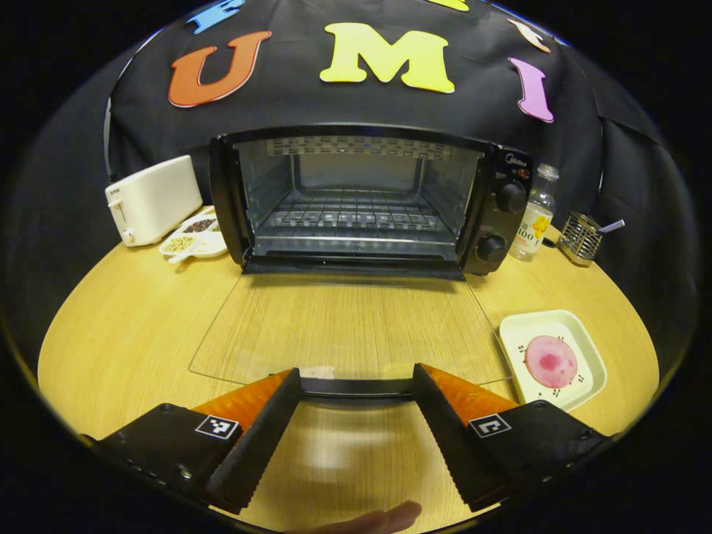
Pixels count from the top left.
(1) Is the camera closer to pixel (x=236, y=125) than to pixel (x=516, y=312)? Yes or no?
Solution: No
(2) 40 cm — is pixel (x=422, y=143) closer than that to the camera? Yes or no?
Solution: Yes
(3) How much is the distance from pixel (x=286, y=199) to pixel (x=422, y=143)? Reply in plain English.
Solution: approx 26.4 cm
(4) Tell me the distance from the viewpoint to pixel (x=240, y=434). Reply in plain English.
Solution: 6.3 cm or so.
